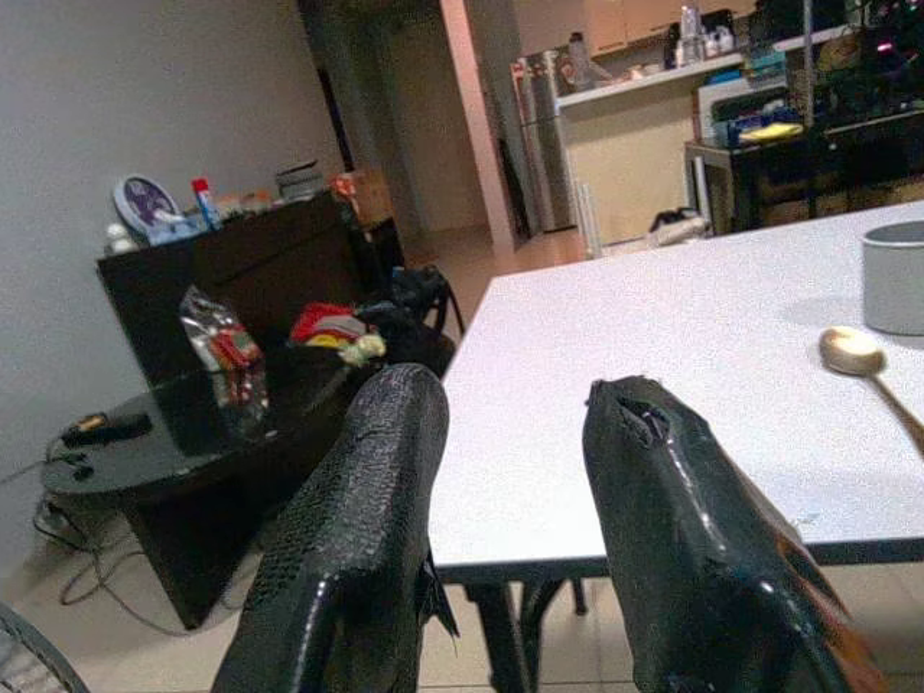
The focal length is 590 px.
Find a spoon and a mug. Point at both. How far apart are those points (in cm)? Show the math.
Spoon: pixel (852, 352), depth: about 43.6 cm
Mug: pixel (892, 249), depth: about 45.9 cm
Gap across the image: about 9.4 cm
Depth gap = 45.9 - 43.6 = 2.3 cm
Total distance = sqrt(gap across the image^2 + depth gap^2) = sqrt(9.4^2 + 2.3^2) = 9.7 cm
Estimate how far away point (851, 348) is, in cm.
44.1
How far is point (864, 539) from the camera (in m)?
0.295
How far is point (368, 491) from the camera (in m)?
0.064
